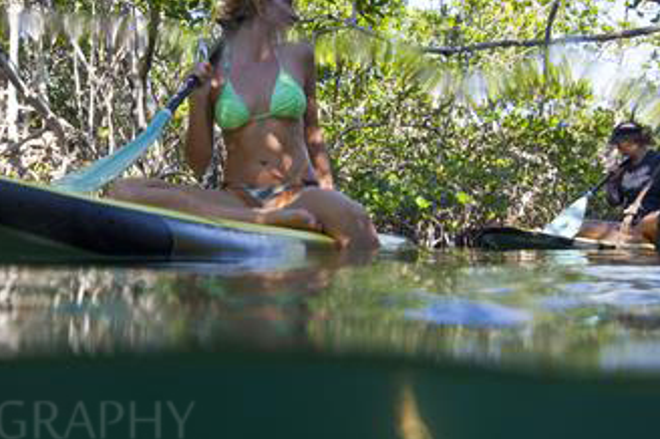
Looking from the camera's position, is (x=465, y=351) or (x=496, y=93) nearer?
(x=465, y=351)

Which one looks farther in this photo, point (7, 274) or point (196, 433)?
point (7, 274)

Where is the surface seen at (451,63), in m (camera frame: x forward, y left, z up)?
(6.62, -1.01, 1.32)

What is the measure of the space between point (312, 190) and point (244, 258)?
1016 millimetres

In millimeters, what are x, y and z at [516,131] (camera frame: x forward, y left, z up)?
(10366, -2382, 1153)

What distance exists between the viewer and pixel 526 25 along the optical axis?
39.7 ft

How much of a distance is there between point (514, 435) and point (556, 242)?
15.0 feet

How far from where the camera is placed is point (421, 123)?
994 centimetres

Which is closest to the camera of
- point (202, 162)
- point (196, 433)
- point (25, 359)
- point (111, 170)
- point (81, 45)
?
point (25, 359)

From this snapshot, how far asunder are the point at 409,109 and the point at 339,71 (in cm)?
156

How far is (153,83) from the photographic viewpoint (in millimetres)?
7454

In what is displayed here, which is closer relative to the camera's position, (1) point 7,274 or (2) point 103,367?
(2) point 103,367

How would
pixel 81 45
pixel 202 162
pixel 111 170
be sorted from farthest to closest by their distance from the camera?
pixel 81 45
pixel 202 162
pixel 111 170

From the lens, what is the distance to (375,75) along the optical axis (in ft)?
31.4

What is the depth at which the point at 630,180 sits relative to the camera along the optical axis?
7.42m

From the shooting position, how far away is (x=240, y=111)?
434 centimetres

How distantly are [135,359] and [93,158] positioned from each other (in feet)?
16.9

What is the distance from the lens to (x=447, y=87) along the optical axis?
7702 millimetres

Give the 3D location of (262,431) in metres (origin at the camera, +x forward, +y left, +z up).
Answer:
(2.18, 0.19, -0.57)

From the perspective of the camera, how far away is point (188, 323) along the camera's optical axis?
1.73 metres

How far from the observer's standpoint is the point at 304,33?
635 centimetres

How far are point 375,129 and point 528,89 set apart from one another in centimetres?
299

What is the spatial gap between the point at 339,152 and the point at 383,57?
10.3ft
